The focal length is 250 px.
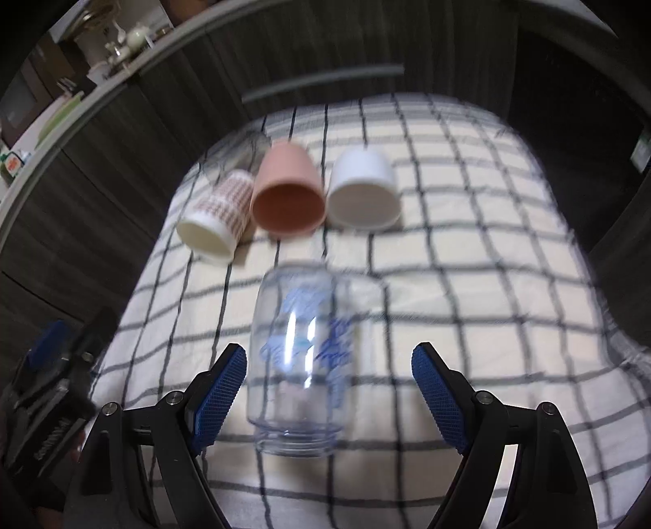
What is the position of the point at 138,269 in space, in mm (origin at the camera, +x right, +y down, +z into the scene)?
(-696, 7, 746)

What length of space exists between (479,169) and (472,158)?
2.4 cm

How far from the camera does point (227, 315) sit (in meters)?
0.237

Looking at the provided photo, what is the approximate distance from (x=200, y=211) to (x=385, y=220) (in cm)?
18.1

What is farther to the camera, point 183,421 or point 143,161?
point 143,161

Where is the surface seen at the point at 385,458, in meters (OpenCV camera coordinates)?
(0.044, 0.143, 0.141)

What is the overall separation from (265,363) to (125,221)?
89.8cm

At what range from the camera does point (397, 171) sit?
0.282 meters

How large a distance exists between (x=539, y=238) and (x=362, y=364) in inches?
8.83

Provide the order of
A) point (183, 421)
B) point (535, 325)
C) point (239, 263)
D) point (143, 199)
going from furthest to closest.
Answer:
point (143, 199) > point (239, 263) > point (535, 325) > point (183, 421)

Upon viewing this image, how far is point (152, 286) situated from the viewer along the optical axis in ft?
0.946

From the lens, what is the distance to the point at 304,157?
0.248 meters

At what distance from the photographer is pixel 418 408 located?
156mm

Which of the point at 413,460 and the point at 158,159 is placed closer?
the point at 413,460

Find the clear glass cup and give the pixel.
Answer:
(300, 361)

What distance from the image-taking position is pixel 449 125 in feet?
1.016

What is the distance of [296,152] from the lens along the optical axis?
250mm

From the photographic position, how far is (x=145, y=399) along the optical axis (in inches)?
8.01
